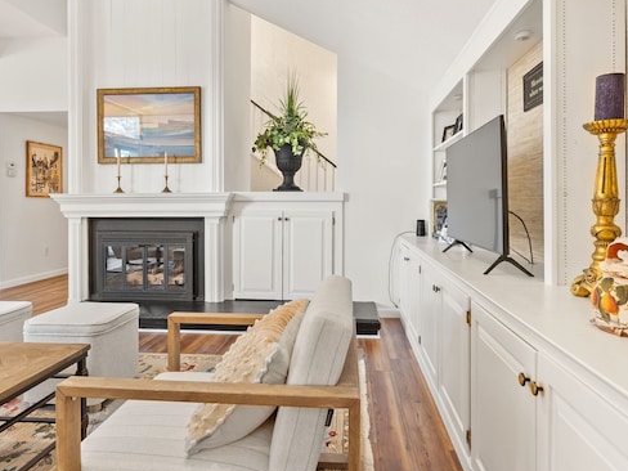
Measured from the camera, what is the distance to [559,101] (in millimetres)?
1589

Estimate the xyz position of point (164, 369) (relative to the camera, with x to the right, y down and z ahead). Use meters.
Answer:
(-0.99, 0.88, 2.93)

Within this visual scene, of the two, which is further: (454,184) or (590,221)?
(454,184)

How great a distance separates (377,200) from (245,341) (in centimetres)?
300

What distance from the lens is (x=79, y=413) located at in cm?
116

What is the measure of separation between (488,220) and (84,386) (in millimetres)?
1663

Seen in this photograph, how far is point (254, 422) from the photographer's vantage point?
1.20 meters

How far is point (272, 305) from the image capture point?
13.6 ft

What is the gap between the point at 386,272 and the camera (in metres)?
4.21

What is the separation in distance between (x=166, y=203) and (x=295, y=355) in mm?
3232

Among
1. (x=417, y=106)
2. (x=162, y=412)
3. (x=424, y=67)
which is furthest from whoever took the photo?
(x=417, y=106)

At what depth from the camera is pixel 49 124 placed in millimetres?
6332

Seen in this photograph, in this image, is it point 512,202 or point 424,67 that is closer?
point 512,202

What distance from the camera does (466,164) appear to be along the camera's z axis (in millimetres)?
2346

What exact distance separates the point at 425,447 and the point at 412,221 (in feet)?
8.16

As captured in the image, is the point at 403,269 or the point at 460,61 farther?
the point at 403,269

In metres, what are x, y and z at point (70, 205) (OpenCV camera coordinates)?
(-2.32, -0.29, 4.19)

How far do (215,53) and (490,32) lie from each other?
2785 millimetres

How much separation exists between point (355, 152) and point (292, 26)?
4.36 ft

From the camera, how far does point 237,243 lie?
4274 mm

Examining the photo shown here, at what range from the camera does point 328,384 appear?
1.16 meters

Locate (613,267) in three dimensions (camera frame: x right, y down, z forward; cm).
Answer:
(68, 7, 102)

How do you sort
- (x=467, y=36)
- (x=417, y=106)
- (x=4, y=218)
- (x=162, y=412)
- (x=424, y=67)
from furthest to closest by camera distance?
(x=4, y=218)
(x=417, y=106)
(x=424, y=67)
(x=467, y=36)
(x=162, y=412)
